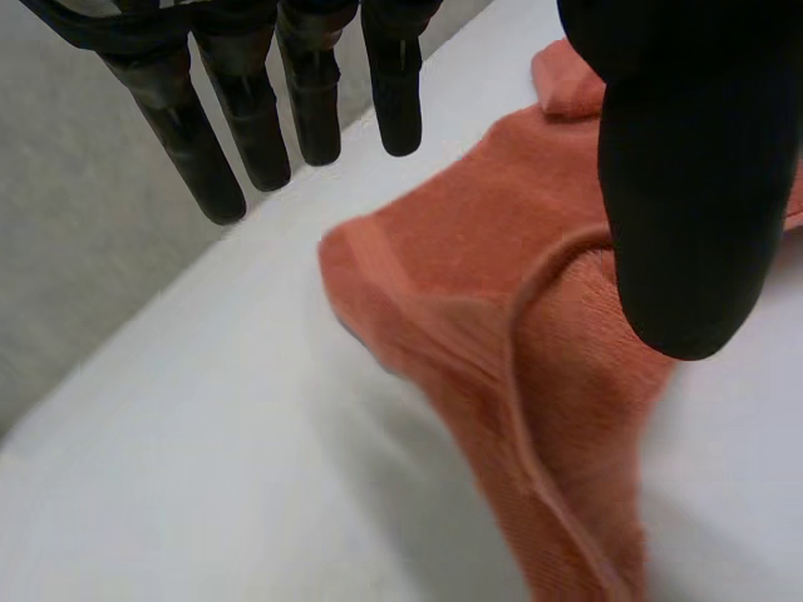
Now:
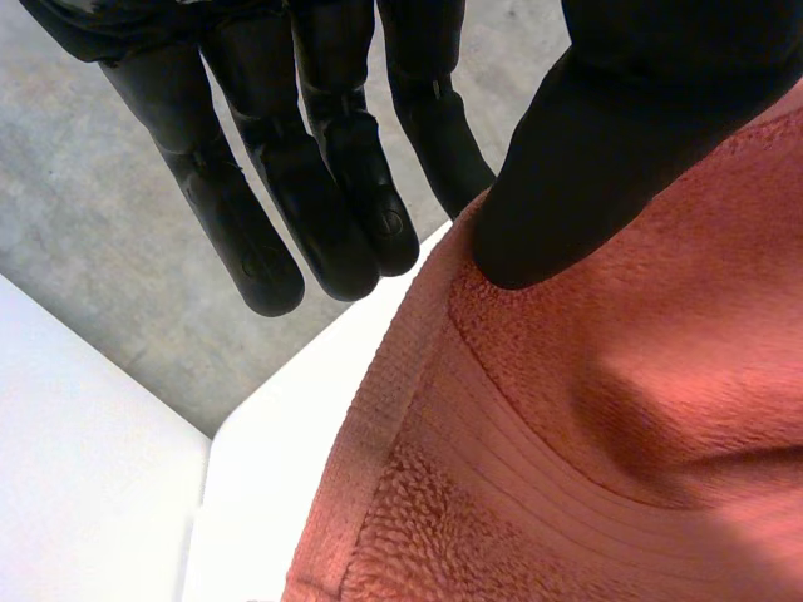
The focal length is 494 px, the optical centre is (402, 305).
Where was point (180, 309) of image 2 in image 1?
out of view
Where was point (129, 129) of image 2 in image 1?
out of view
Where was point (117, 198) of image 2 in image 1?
out of view
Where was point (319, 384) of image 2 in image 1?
[109, 378]
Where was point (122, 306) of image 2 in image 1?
out of view
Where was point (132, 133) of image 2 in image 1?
out of view
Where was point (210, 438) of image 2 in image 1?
[0, 444]
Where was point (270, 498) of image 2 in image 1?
[43, 491]
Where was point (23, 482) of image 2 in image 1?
out of view
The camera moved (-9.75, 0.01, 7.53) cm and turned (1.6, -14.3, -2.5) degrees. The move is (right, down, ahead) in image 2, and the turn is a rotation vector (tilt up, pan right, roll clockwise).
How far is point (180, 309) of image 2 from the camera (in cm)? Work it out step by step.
Same point in image 1: out of view, so can't triangulate
Estimated depth ~ 61.4 cm
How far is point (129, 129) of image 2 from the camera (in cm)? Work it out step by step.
Same point in image 1: out of view, so can't triangulate
Estimated depth ~ 54.6 cm
